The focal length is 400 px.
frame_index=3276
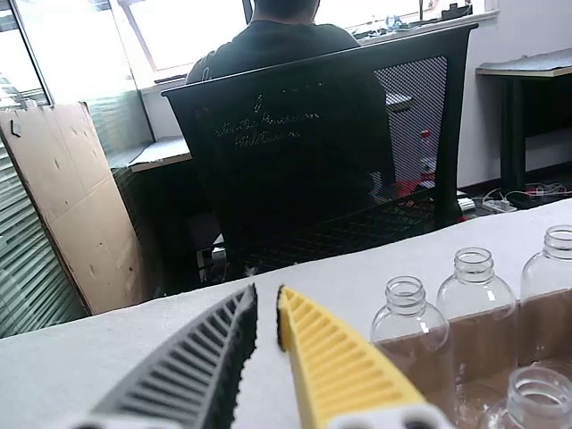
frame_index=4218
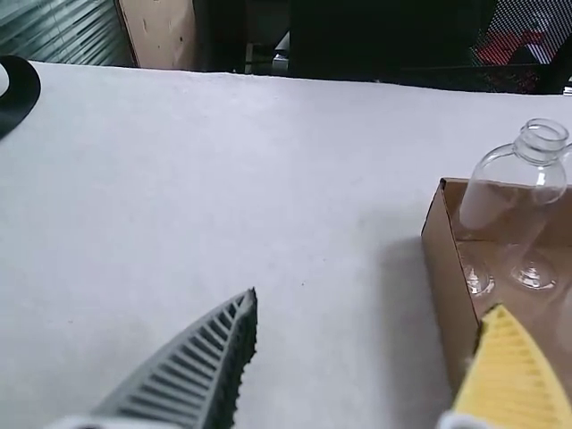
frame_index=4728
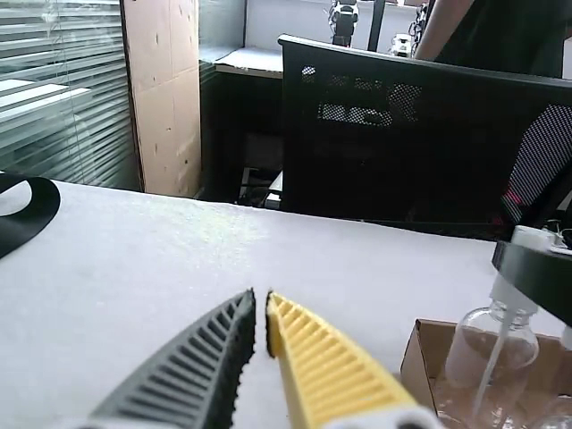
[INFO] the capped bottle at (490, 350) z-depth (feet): 0.7
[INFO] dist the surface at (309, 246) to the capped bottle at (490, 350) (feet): 0.8
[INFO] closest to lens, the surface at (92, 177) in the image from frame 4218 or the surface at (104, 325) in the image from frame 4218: surface at (104, 325) in the image from frame 4218
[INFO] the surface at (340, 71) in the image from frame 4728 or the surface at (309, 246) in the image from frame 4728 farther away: surface at (340, 71) in the image from frame 4728
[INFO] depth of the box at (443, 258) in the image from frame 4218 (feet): 0.9
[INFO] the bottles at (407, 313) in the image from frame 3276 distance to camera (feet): 0.6
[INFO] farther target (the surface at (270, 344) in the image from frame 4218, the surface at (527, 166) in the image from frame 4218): surface at (270, 344) in the image from frame 4218
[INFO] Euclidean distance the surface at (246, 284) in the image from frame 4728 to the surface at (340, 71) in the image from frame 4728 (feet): 1.1
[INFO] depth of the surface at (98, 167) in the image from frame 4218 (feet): 1.3
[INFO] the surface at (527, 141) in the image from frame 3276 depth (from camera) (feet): 6.3
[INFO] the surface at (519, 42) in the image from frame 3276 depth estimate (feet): 6.2
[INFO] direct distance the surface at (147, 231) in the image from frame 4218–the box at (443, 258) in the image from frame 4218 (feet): 0.7
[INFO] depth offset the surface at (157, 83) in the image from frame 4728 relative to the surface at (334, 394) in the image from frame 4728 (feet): 3.4
